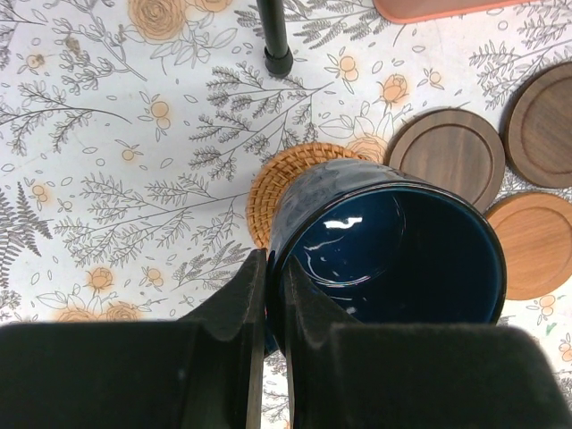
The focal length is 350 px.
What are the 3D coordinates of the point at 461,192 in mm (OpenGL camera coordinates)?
(139, 19, -265)

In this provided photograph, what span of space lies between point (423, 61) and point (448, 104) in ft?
0.118

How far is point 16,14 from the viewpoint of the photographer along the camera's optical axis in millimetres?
240

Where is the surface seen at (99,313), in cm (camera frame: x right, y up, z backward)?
(-15.3, -8.2, -29.7)

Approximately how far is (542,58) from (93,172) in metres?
0.339

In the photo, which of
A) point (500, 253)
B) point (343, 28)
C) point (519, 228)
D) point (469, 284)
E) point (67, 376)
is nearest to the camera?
point (67, 376)

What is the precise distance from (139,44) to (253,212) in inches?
5.66

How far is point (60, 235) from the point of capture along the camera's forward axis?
11.02 inches

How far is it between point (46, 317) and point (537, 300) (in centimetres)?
42.0

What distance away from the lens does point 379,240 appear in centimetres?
20.1

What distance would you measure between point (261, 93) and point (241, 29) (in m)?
0.044

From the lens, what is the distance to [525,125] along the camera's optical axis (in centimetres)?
25.2

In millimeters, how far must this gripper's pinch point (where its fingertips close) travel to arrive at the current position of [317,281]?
65

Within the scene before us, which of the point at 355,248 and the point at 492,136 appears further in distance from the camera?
the point at 492,136

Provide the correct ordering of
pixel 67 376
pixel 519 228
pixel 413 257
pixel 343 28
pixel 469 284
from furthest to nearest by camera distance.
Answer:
1. pixel 519 228
2. pixel 343 28
3. pixel 413 257
4. pixel 469 284
5. pixel 67 376

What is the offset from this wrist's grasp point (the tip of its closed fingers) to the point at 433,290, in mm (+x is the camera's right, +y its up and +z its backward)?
(75, -17, -17)

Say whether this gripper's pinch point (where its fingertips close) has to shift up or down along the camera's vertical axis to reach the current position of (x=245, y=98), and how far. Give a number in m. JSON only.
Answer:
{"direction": "up", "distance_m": 0.104}

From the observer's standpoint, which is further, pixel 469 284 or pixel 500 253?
pixel 469 284

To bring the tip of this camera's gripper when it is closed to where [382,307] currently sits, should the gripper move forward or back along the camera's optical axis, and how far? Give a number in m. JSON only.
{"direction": "forward", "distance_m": 0.036}

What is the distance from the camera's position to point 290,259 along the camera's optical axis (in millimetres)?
130

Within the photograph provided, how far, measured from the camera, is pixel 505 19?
239mm

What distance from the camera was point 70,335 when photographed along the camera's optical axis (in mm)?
33

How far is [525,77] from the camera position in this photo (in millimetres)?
249

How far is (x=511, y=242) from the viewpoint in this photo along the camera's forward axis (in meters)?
0.275

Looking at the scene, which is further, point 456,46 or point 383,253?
point 456,46

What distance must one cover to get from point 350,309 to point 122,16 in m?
0.245

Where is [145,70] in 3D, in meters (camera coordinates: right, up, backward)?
(-0.096, 0.105, -0.248)
